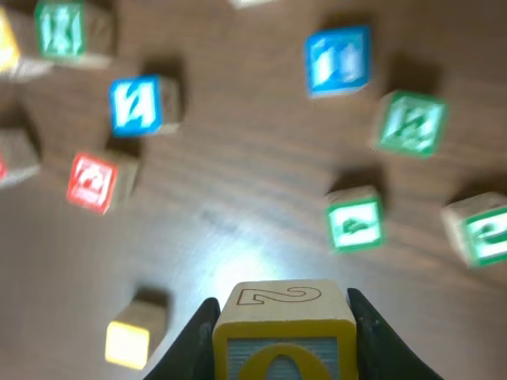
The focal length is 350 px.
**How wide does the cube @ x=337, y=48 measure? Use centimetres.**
3.4 centimetres

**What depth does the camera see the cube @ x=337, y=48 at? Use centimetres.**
18.4 centimetres

